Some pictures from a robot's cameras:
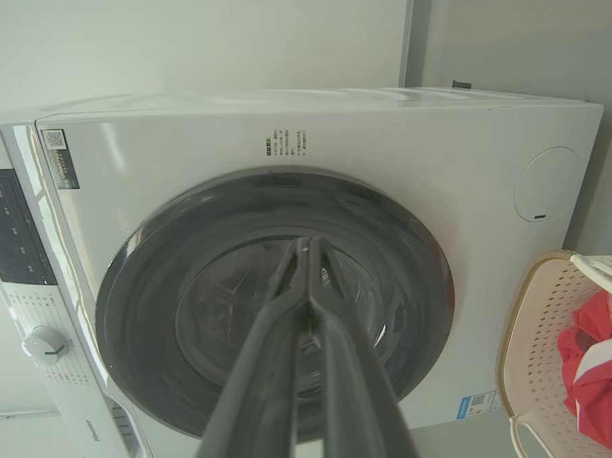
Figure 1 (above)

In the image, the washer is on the left.
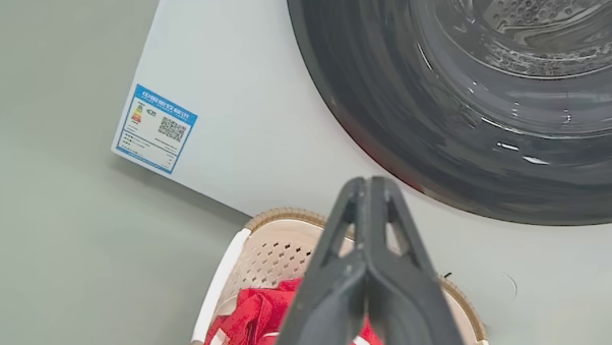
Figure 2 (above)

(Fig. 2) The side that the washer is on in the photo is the right.
